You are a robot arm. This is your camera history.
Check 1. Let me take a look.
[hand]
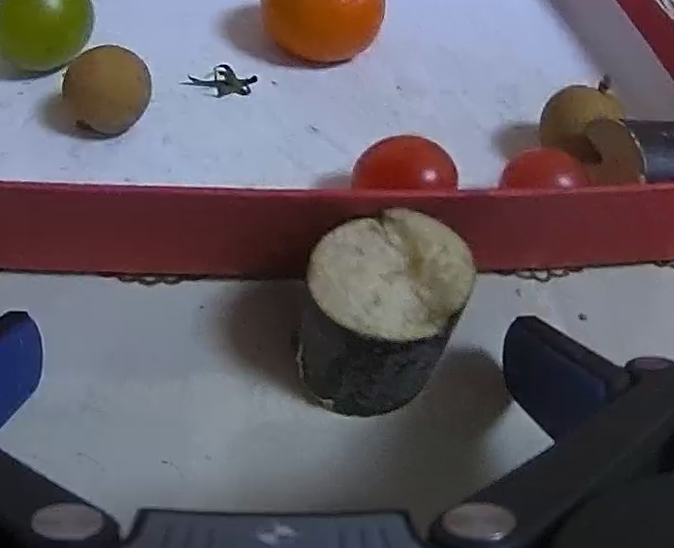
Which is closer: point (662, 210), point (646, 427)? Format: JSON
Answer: {"estimate": "point (646, 427)"}
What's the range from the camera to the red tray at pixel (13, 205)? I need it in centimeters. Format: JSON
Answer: {"estimate_cm": 14}
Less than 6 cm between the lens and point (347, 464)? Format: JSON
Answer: {"estimate": false}
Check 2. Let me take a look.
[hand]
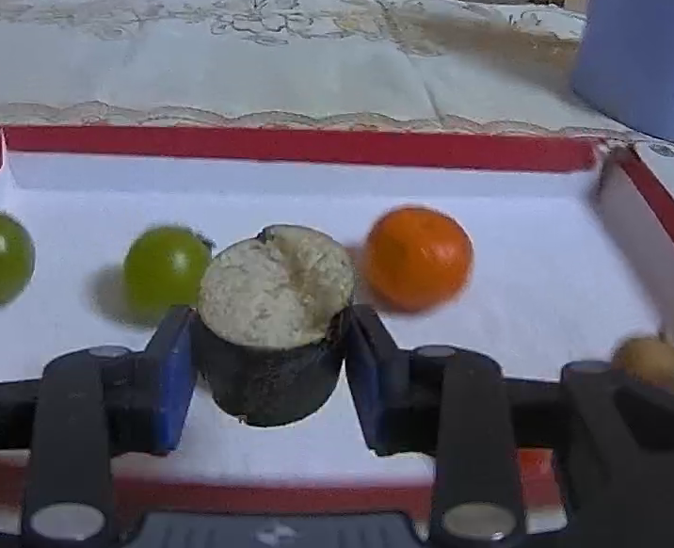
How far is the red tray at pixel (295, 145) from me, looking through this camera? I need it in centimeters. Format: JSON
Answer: {"estimate_cm": 33}
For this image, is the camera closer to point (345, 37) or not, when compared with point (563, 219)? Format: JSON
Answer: {"estimate": false}
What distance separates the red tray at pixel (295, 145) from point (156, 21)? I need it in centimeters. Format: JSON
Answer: {"estimate_cm": 26}
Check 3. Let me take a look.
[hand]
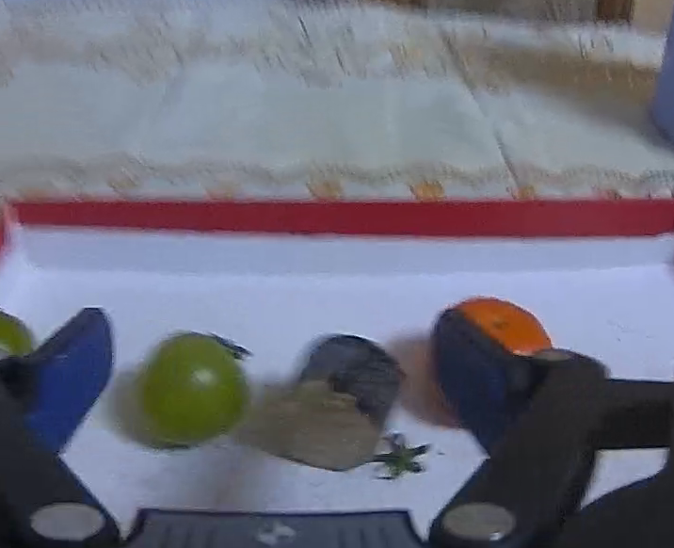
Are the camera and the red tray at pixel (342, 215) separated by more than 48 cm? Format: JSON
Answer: {"estimate": false}
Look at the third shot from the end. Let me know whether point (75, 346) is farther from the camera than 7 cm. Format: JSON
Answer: {"estimate": true}
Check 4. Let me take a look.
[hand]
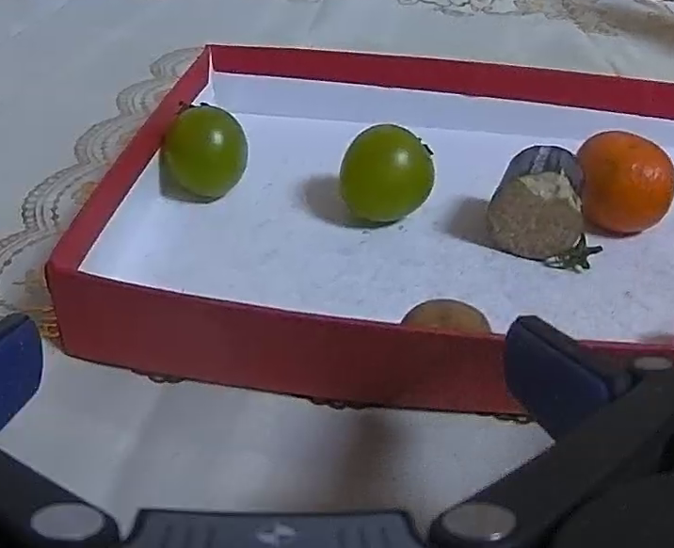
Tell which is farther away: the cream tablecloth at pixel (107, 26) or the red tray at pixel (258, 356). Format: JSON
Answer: {"estimate": "cream tablecloth"}
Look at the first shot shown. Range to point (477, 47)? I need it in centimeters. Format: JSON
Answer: {"estimate_cm": 26}
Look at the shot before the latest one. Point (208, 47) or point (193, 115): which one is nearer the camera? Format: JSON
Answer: {"estimate": "point (193, 115)"}
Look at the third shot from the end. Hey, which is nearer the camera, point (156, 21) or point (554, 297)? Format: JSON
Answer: {"estimate": "point (554, 297)"}
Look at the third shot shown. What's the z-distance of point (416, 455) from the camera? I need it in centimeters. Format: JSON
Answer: {"estimate_cm": 23}
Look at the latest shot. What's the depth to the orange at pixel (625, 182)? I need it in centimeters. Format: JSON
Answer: {"estimate_cm": 25}
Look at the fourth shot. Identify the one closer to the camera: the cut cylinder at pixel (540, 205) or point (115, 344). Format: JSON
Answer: {"estimate": "point (115, 344)"}
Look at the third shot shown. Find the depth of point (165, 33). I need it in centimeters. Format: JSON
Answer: {"estimate_cm": 54}
